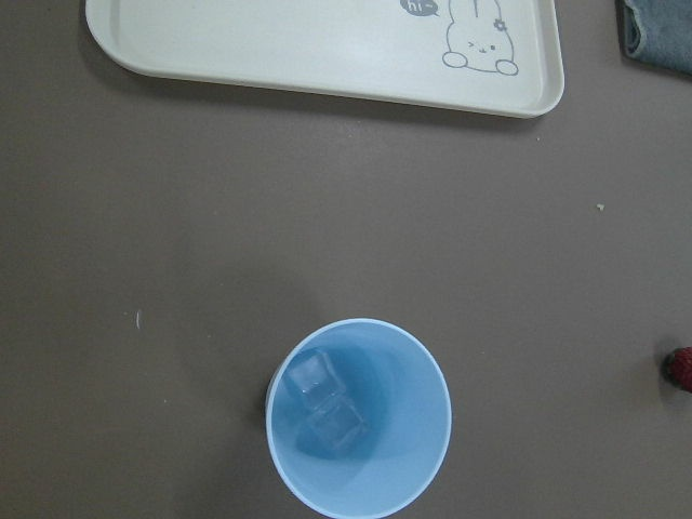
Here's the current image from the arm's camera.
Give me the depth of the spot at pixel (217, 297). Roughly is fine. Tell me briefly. 272mm, roughly.
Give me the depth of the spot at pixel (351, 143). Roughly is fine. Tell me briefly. 312mm, roughly.
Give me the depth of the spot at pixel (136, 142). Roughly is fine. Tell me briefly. 275mm, roughly.
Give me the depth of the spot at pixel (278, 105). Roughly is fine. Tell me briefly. 303mm, roughly.
